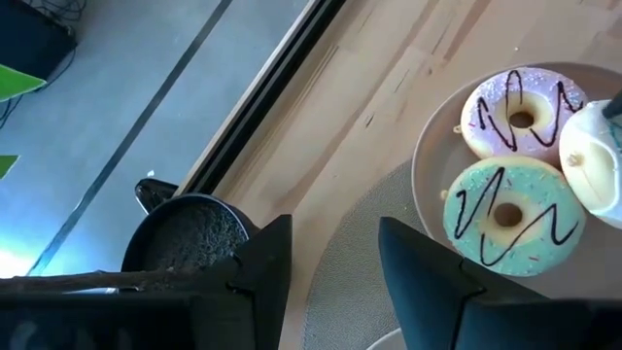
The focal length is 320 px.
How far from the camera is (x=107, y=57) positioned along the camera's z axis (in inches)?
86.07

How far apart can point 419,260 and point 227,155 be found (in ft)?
0.999

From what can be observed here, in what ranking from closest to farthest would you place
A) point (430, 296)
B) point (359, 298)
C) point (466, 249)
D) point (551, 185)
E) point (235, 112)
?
point (430, 296) → point (551, 185) → point (466, 249) → point (359, 298) → point (235, 112)

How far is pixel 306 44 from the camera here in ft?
1.172

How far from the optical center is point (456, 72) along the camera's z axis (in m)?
0.293

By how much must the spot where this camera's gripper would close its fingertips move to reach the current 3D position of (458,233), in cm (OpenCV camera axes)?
(9.3, 2.1, 11.4)

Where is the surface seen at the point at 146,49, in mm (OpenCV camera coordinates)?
(-1099, -844, 2052)

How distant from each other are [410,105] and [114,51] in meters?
2.533

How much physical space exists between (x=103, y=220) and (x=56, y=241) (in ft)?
1.265

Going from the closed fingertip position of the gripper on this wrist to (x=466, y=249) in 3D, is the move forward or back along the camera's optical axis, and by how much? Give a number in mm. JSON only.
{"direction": "forward", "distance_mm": 113}

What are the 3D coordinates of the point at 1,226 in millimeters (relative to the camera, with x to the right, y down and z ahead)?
(-2093, 326, 2093)

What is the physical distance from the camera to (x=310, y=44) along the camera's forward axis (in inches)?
14.17

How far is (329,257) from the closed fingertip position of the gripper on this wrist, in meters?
0.189

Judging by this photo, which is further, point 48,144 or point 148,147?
point 48,144

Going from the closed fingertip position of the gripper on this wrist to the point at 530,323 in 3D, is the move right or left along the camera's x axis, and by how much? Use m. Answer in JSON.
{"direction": "right", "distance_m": 0.021}

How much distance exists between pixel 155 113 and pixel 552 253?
2010 mm

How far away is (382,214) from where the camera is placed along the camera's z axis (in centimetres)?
28.3

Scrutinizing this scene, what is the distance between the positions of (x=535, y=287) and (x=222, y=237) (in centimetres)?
23.1

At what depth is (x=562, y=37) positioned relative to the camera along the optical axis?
0.268 m

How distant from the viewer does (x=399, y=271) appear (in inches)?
3.47

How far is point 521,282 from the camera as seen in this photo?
0.225m

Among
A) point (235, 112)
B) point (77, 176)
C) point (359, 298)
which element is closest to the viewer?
point (359, 298)

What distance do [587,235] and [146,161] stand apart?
6.245 feet

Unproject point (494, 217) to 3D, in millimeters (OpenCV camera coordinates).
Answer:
(124, 27, 215)

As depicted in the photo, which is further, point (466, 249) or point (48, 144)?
point (48, 144)

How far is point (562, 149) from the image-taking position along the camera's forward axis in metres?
0.192

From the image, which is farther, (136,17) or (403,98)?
(136,17)
